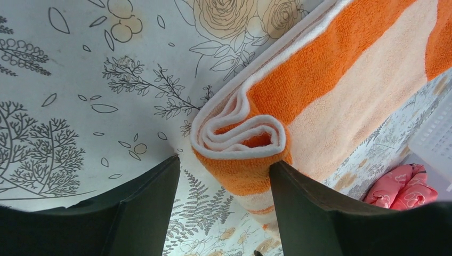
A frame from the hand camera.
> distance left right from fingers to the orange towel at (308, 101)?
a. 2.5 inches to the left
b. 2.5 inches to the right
b
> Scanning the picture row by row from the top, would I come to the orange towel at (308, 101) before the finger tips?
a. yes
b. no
a
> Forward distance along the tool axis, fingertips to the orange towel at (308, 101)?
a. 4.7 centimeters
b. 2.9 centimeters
a
